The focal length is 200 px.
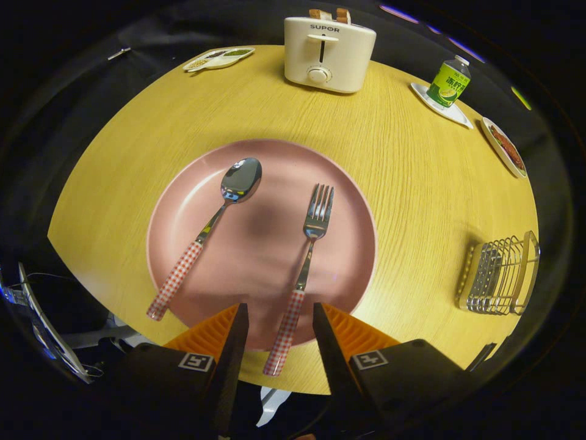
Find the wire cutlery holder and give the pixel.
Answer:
(500, 275)

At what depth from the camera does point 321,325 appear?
0.11 meters

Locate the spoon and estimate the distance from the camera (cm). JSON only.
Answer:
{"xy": [210, 226], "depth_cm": 16.8}

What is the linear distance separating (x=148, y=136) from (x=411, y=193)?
14.92 inches

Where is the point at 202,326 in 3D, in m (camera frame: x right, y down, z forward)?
(-0.055, 0.075, 0.098)

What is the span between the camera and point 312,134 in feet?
0.72

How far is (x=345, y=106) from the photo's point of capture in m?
0.24

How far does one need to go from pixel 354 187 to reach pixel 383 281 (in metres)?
0.10

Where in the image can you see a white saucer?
(457, 113)

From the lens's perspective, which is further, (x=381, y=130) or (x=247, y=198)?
(x=381, y=130)

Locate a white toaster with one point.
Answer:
(328,54)

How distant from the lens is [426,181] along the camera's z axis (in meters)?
0.20

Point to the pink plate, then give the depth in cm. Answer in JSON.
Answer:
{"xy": [259, 269], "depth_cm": 16.9}

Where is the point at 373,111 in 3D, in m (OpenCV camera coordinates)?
(0.123, -0.186, 0.240)

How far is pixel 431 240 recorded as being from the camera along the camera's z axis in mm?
180

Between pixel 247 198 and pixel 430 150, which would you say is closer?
pixel 247 198

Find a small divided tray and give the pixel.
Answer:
(218, 58)

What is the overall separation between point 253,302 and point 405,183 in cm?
21.3

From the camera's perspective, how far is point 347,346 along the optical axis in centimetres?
8.0

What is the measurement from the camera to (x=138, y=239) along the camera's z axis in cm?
18.0

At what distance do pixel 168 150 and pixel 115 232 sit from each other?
0.14m

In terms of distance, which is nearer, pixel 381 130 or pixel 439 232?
pixel 439 232

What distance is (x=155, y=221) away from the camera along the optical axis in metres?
0.16
